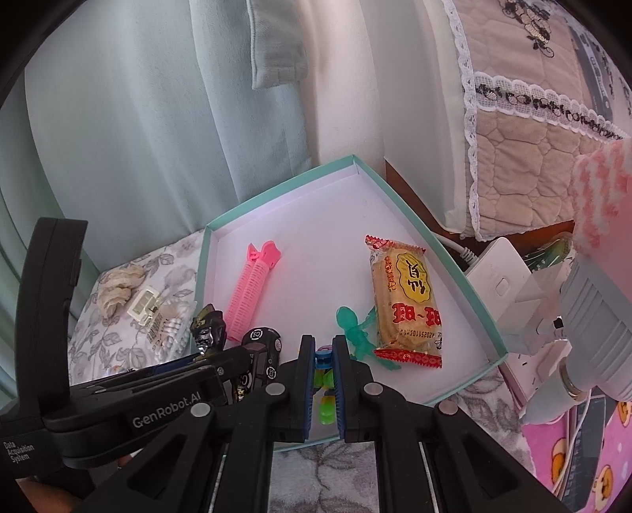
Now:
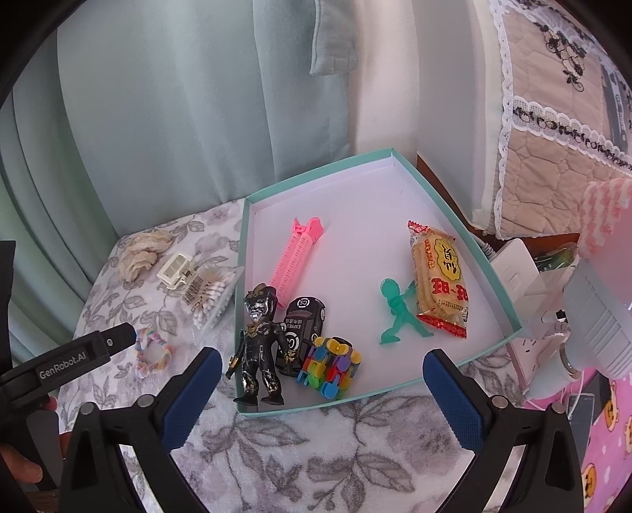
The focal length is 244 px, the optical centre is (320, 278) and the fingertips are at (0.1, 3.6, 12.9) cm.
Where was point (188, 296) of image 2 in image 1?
[152, 334]
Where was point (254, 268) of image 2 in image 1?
[215, 301]
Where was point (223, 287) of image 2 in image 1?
[179, 324]
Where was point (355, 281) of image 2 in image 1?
[313, 309]
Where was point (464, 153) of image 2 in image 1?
[429, 149]
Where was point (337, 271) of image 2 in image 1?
[295, 298]
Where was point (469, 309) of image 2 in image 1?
[442, 334]
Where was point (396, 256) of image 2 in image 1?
[357, 276]
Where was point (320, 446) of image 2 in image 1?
[282, 488]
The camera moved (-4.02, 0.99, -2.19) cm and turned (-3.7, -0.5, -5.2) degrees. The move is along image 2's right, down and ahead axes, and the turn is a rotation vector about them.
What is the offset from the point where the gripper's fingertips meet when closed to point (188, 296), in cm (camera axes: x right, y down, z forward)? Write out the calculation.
Match in image 1: (152, 334)
Lens distortion: too large to triangulate
Depth by eye ~ 24.4 cm
Right of the camera ~ -14.7 cm
Down from the camera ~ 2.0 cm
From the fingertips = (right, down, depth) - fingertips = (-14.7, 2.0, 24.4) - (0.1, 3.6, 12.9) = (-14.8, -1.6, 11.5) cm
Is that point where the fingertips would close? no
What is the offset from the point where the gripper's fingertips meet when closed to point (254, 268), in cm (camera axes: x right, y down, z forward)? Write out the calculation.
Match in image 1: (215, 301)
Lens distortion: too large to triangulate
Depth by eye ~ 28.3 cm
Right of the camera ~ -7.8 cm
Down from the camera ~ -1.2 cm
From the fingertips = (right, down, depth) - fingertips = (-7.8, -1.2, 28.3) - (0.1, 3.6, 12.9) = (-7.9, -4.8, 15.4) cm
Is that point where the fingertips would close? no
